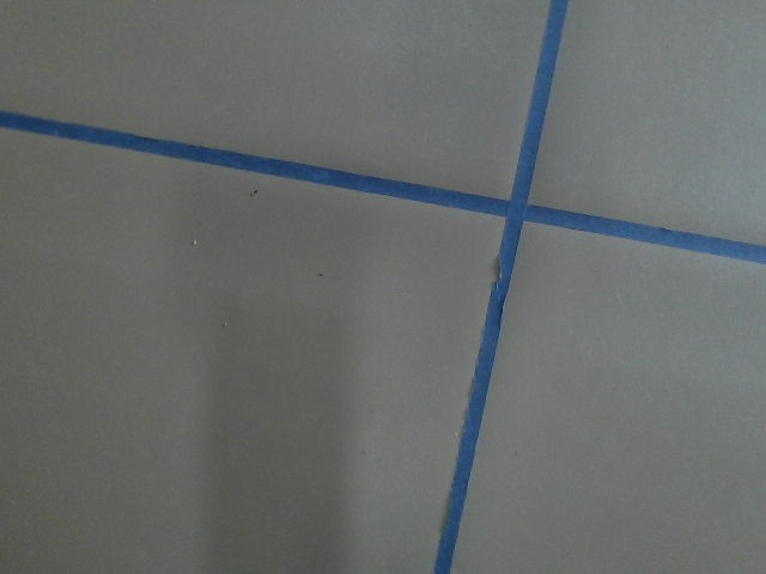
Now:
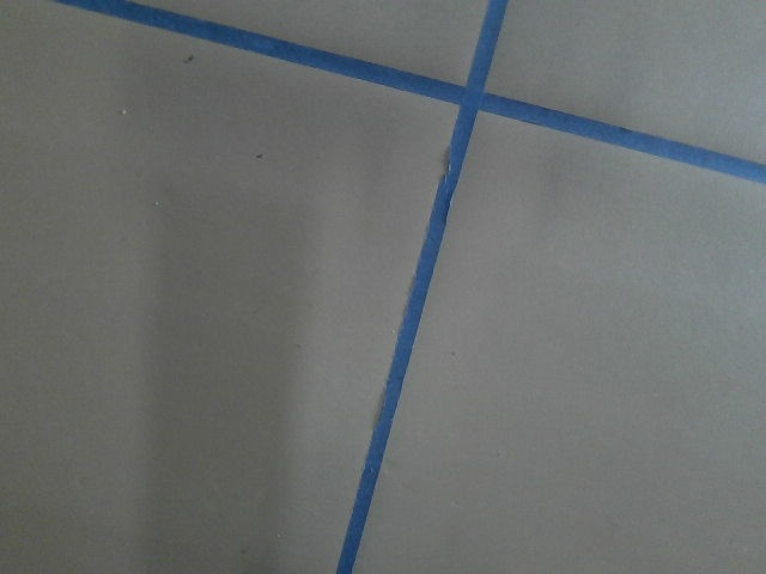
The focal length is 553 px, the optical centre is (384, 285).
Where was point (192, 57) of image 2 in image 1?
[256, 191]
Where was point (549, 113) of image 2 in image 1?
[591, 219]
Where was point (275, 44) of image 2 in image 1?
[332, 174]
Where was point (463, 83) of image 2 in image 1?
[508, 197]
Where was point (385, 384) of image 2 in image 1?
[451, 487]
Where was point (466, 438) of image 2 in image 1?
[535, 538]
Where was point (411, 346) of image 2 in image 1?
[474, 447]
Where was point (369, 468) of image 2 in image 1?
[439, 573]
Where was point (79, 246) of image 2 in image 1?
[154, 368]
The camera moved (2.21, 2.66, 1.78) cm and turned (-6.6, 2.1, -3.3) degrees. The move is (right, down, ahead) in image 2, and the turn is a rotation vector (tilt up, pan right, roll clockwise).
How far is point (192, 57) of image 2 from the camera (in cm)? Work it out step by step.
Same point in image 1: (256, 191)
Lens distortion: small
Corrected for the turn = (256, 191) rotated by (6.6, -2.1, 3.3) degrees = (238, 114)
Disparity in y = 114 - 57 = 57 px
Pixels from centre = 114 - 285 = -171 px
Depth = (focal length * move down - pixels from centre * move ahead) / disparity = (553 * 2.66 - (-171) * 1.78) / 57 = (1470.98 - (-304.38)) / 57 = 1775.36 / 57 = 31.1 cm
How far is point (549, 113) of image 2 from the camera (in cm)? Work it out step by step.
Same point in image 1: (591, 219)
Lens distortion: small
Corrected for the turn = (591, 219) rotated by (6.6, -2.1, 3.3) degrees = (577, 166)
Disparity in y = 166 - 113 = 53 px
Pixels from centre = 166 - 285 = -119 px
Depth = (focal length * move down - pixels from centre * move ahead) / disparity = (553 * 2.66 - (-119) * 1.78) / 53 = (1470.98 - (-211.82)) / 53 = 1682.8 / 53 = 31.8 cm
